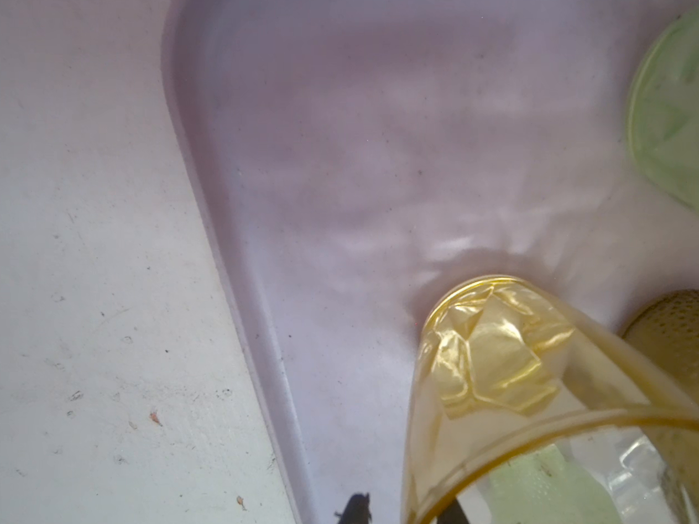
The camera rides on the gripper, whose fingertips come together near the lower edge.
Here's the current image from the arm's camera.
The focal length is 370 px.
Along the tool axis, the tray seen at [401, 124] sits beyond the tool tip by 0.075 meters.
